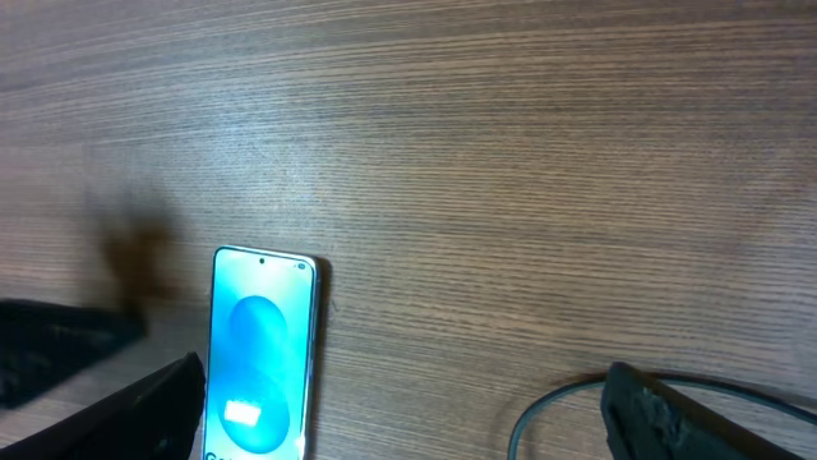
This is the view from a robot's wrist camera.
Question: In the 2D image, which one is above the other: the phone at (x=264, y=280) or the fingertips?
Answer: the phone at (x=264, y=280)

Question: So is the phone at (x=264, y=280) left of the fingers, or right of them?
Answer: left

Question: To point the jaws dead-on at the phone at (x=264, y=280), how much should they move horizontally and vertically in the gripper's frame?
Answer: 8.0 cm to the left, 5.2 cm down

